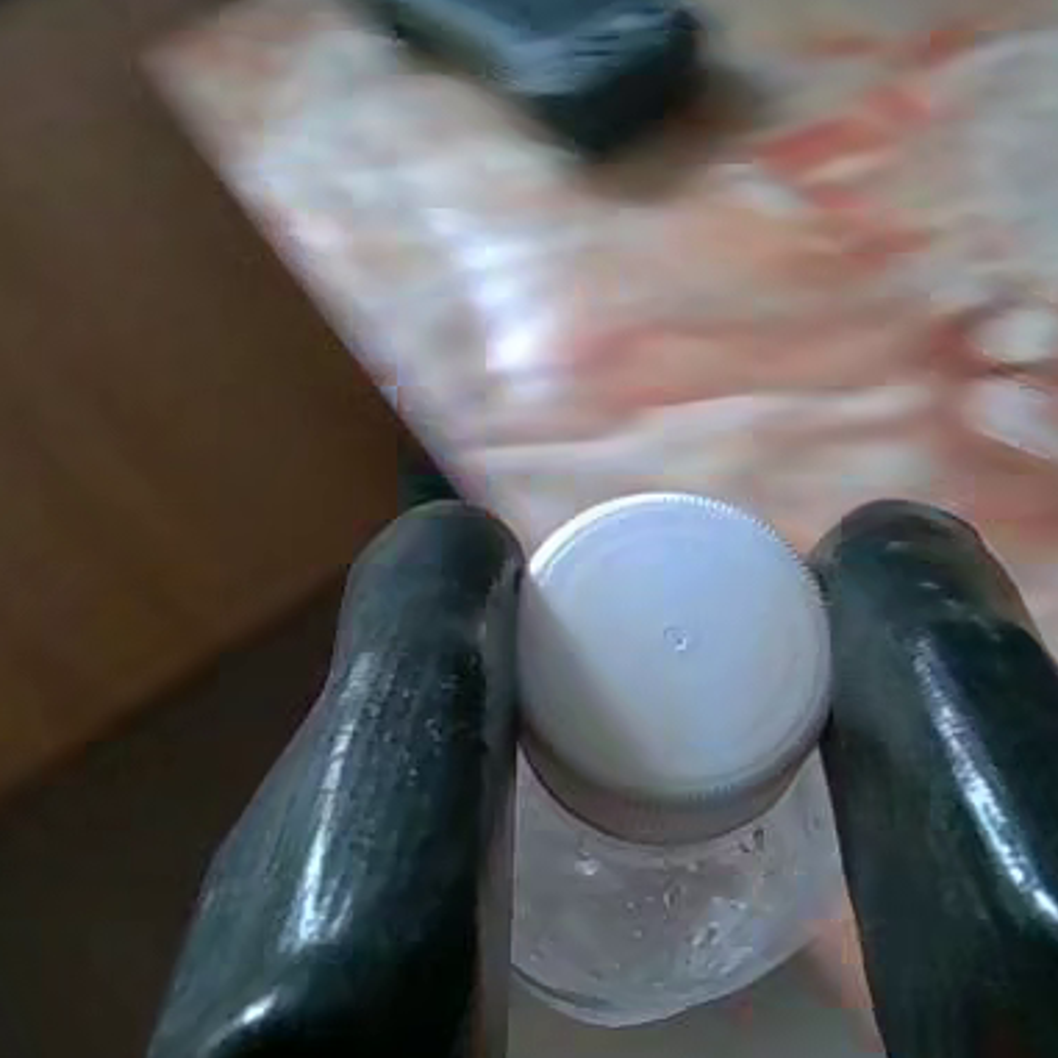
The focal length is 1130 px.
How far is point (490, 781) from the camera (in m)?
0.066
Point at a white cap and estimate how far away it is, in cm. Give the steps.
Pixel: (670, 615)
Edge pixels: (674, 495), (674, 840)
Span in the image = 840 - 495 = 345 px
Actual span ~ 2.9 cm
Distance = focal length * actual span / span in the image = 1130 * 2.9 / 345 = 9.5 cm
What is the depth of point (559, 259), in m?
0.411
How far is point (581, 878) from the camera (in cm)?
11.1
